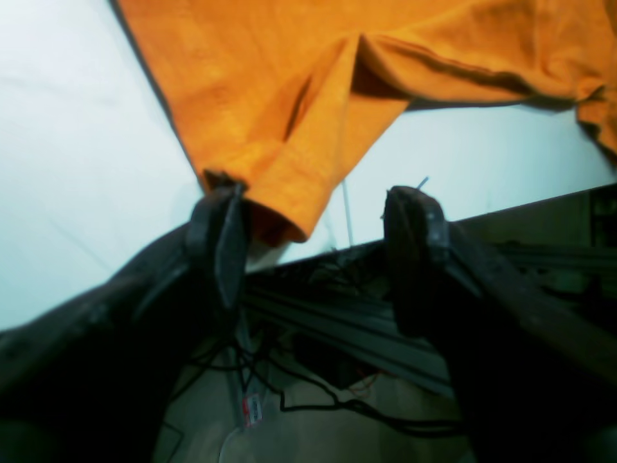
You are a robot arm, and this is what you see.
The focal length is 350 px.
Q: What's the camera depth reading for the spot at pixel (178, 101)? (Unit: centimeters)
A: approximately 12.1cm
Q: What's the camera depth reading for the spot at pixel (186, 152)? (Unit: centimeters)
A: approximately 12.4cm
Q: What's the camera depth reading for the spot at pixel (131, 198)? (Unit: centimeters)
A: approximately 11.2cm
